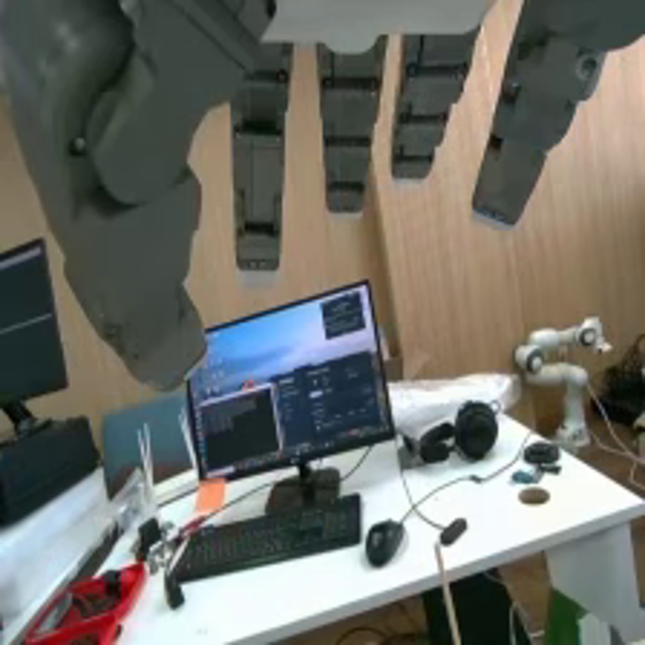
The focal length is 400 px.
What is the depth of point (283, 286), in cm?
279.6
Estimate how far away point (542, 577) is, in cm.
162.5
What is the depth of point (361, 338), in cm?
104.8
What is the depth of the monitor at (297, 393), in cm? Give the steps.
Physical size: about 53.5 cm
Edges: (191, 410), (384, 380)
Size in pixels = sqrt((384 - 191)^2 + (410 - 380)^2) = 195 px
Distance = focal length * physical size / size in pixels = 400 * 53.5 / 195 = 109.7 cm
